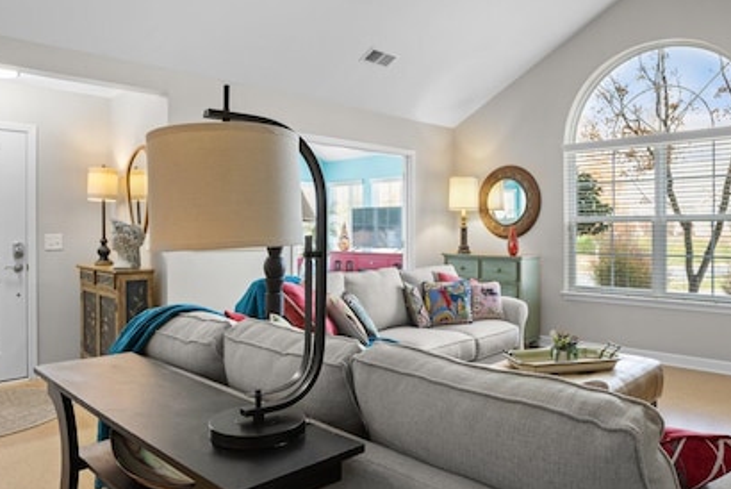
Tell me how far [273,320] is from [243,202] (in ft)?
4.24

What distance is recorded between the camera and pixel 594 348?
3386 millimetres

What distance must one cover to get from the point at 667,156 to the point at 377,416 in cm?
448

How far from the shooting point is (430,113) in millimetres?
5814

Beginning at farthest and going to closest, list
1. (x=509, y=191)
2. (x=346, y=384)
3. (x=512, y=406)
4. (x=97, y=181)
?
1. (x=509, y=191)
2. (x=97, y=181)
3. (x=346, y=384)
4. (x=512, y=406)

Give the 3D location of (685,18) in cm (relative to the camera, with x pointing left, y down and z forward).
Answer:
(-266, -187, 457)

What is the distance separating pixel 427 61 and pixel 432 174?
1399 millimetres

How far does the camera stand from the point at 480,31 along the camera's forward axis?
4800 millimetres

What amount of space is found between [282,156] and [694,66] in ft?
15.7

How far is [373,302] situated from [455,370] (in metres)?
2.80

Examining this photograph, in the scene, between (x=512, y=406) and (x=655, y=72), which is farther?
(x=655, y=72)

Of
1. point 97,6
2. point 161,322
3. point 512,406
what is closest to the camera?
point 512,406

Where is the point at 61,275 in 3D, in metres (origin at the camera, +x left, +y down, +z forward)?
(2.43, 0.25, 4.82)

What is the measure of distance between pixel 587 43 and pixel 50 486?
520 cm

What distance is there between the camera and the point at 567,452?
3.24 feet

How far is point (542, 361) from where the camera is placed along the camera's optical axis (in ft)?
9.81

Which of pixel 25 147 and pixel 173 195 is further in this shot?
pixel 25 147

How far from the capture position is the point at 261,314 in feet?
10.8

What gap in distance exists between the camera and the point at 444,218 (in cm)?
621

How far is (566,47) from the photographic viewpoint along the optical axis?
17.5ft

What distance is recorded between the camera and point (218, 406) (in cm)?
144

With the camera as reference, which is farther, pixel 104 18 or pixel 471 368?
pixel 104 18

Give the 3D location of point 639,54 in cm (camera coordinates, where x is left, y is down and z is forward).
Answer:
(-245, -170, 496)
